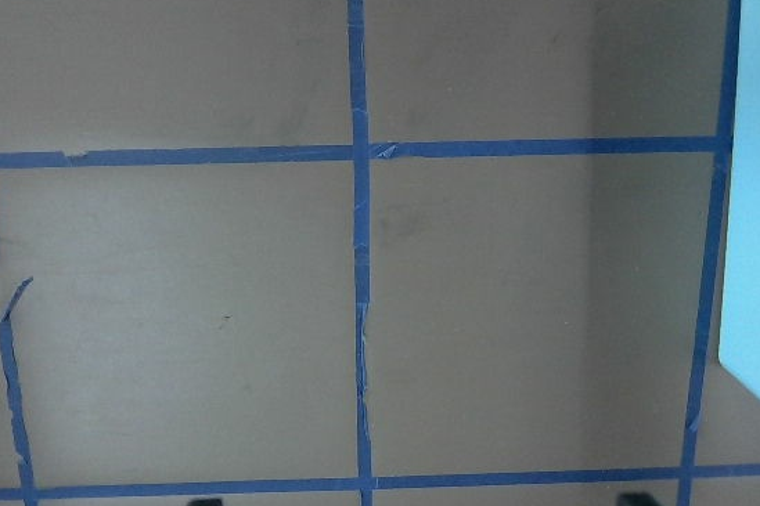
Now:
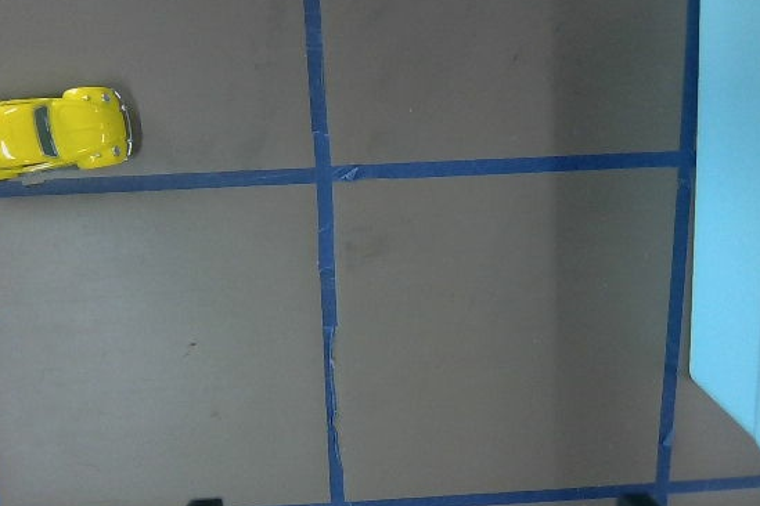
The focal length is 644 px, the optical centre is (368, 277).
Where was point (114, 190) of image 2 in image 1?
[154, 162]
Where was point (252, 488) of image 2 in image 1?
[281, 461]
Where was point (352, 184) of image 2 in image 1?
[388, 162]
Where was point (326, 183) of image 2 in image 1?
[363, 160]
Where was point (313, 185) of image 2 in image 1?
[350, 162]
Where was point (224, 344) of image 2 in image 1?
[258, 319]
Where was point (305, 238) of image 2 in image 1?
[340, 215]
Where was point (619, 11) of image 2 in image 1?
out of view
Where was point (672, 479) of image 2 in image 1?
[696, 463]
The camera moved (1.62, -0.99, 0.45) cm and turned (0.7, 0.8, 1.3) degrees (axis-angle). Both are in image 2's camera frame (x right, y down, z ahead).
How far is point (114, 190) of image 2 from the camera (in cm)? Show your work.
Same point in image 1: (154, 162)
Lens distortion: small
Without the rotation = (154, 162) rotated by (-0.7, -0.8, -1.3) degrees = (142, 175)
Disparity in x = 142 − 114 = 28 px
Pixels from centre = 142 − 368 = -226 px
Depth = (focal length × move right − pixels from centre × move ahead) ÷ disparity = (644 × 1.62 − (-226) × 0.45) ÷ 28 = (1043.28 − (-101.7)) ÷ 28 = 1144.98 ÷ 28 = 40.9 cm
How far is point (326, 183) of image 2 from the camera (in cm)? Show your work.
Same point in image 1: (363, 160)
Lens distortion: small
Without the rotation = (363, 160) rotated by (-0.7, -0.8, -1.3) degrees = (351, 168)
Disparity in x = 351 − 326 = 25 px
Pixels from centre = 351 − 368 = -17 px
Depth = (focal length × move right − pixels from centre × move ahead) ÷ disparity = (644 × 1.62 − (-17) × 0.45) ÷ 25 = (1043.28 − (-7.65)) ÷ 25 = 1050.93 ÷ 25 = 42.0 cm
